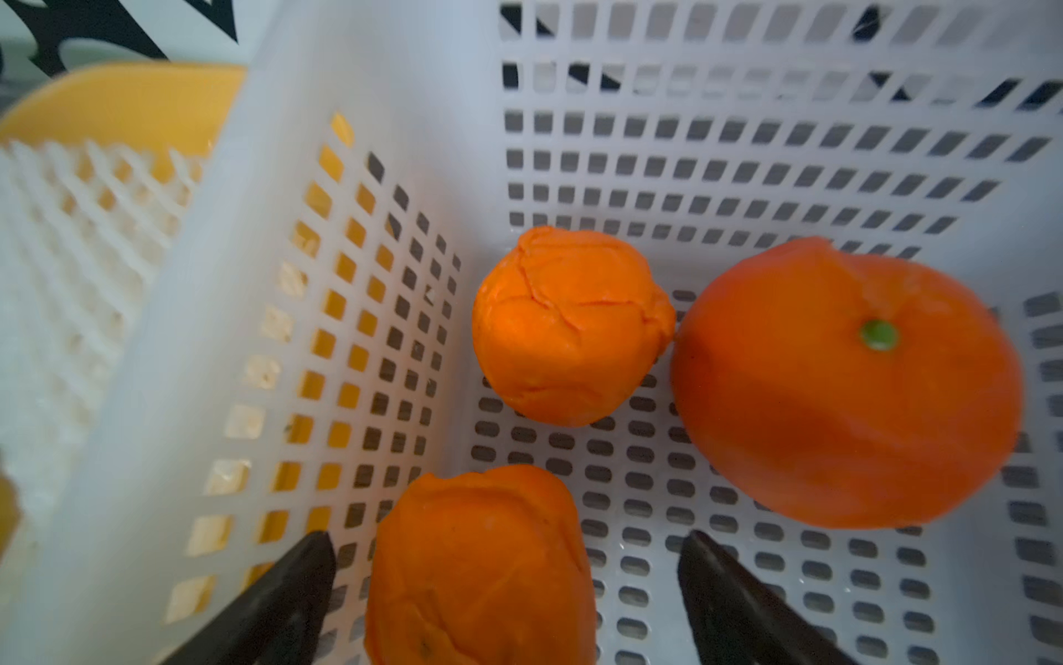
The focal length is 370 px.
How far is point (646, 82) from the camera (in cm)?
11.6
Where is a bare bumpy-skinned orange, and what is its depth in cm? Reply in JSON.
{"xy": [573, 315], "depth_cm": 10.5}
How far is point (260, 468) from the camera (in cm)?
8.5
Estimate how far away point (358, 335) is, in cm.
11.2
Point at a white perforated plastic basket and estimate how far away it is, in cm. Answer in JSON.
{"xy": [710, 130], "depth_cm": 12.4}
